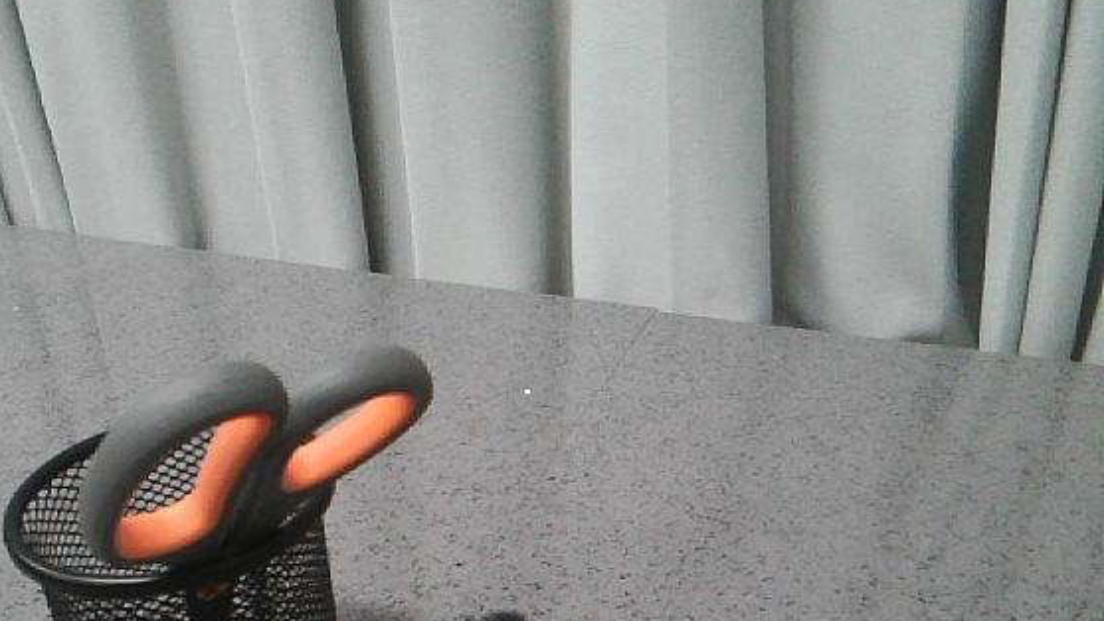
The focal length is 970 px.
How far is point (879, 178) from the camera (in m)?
0.587
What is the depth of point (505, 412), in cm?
51.4
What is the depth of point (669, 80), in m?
0.566
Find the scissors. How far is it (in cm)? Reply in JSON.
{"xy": [270, 457], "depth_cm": 22.2}
